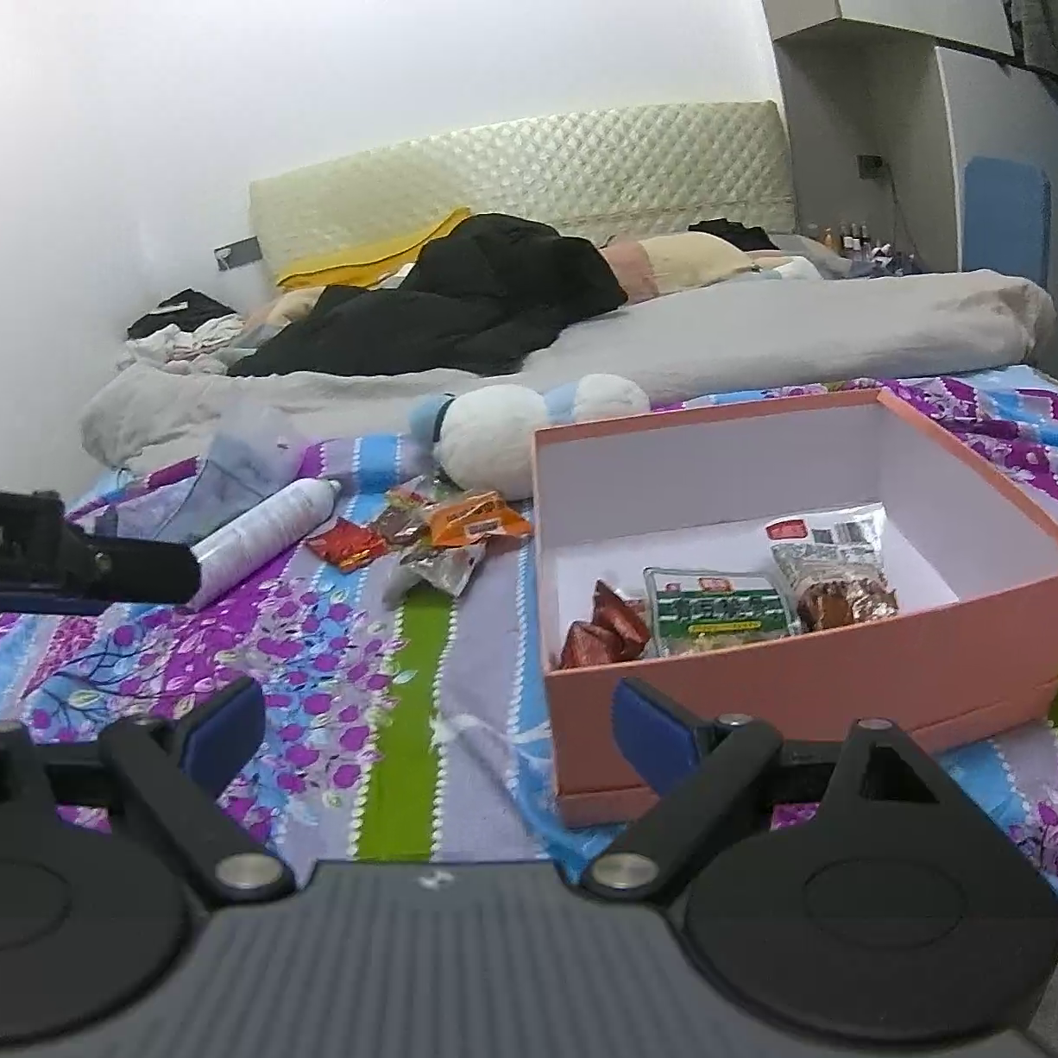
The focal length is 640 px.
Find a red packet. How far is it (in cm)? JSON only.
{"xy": [346, 544], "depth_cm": 63.5}
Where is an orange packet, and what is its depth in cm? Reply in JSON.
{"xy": [473, 517], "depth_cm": 59.9}
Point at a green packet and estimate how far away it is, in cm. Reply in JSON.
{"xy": [723, 608], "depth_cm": 38.9}
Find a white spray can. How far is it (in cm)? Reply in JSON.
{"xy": [263, 534], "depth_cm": 66.1}
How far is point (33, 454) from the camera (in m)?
1.43
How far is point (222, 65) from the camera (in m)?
1.71
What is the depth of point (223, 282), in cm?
212.6
